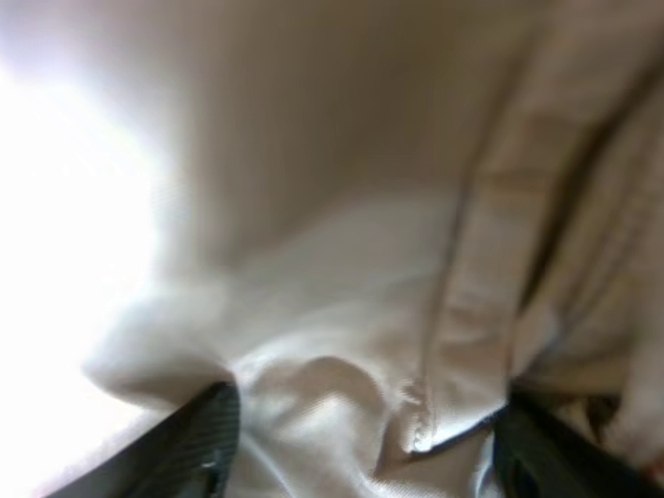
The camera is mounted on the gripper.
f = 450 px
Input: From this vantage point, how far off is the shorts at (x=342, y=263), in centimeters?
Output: 8.7
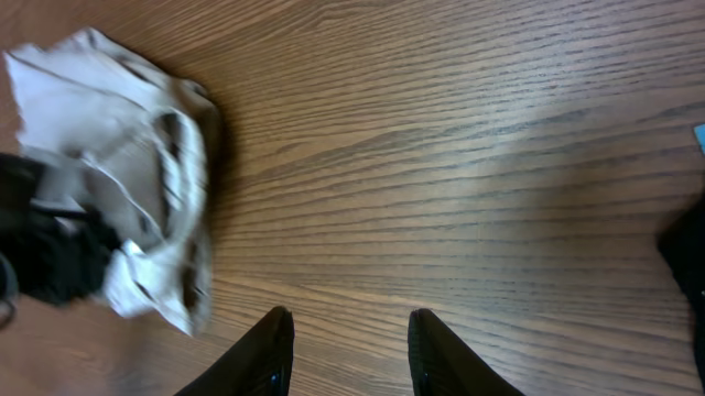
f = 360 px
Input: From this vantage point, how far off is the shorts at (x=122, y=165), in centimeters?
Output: 26.4
